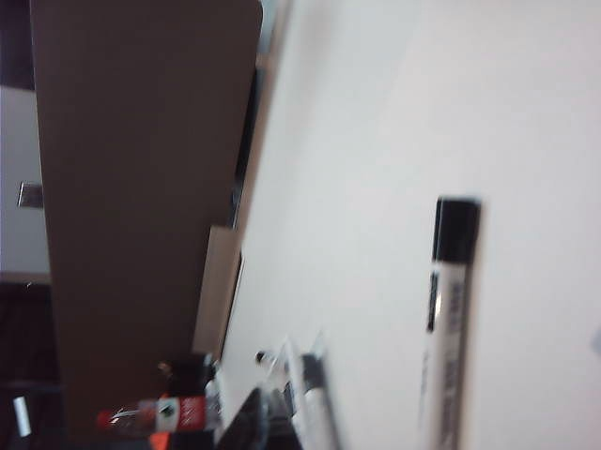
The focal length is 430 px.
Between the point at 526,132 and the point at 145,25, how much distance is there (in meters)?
0.616

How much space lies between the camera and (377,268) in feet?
0.895

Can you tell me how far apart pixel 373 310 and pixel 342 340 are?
5.5cm

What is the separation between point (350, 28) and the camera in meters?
0.355

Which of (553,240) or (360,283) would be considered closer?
(553,240)

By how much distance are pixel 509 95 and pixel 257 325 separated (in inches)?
19.46

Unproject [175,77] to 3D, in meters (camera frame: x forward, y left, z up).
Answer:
(0.679, 0.207, 0.232)

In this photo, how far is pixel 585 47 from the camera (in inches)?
5.63

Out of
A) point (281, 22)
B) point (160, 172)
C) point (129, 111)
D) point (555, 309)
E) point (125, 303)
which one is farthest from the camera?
point (125, 303)

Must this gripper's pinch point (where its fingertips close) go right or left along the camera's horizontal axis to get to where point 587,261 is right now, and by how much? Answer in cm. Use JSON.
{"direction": "right", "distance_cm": 9.8}

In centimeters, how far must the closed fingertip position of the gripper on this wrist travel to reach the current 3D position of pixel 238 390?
67.1

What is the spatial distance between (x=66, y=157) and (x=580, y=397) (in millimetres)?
767

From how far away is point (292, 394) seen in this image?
355 mm

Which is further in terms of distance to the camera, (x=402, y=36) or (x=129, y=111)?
(x=129, y=111)

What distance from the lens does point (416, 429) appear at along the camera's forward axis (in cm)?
21.8

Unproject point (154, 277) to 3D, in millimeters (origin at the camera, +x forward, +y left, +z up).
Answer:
(908, 321, -115)

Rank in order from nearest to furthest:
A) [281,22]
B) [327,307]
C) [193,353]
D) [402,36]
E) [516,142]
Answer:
[516,142], [402,36], [327,307], [281,22], [193,353]

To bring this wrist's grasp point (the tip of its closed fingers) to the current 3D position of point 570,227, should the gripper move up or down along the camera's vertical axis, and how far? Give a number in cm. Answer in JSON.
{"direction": "up", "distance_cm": 3.6}

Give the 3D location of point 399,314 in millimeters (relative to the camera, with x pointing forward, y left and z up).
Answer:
(242, -53, -51)

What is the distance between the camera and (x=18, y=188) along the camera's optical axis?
112.7cm

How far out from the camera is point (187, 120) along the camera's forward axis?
2.379 feet

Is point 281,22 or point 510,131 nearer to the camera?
point 510,131

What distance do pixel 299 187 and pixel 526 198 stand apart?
0.313 m

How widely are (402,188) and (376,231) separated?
0.039 metres

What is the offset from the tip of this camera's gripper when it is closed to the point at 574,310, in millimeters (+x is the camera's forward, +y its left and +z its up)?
(43, -96, 9)

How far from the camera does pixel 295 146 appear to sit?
486 millimetres

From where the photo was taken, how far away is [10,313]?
2944 millimetres
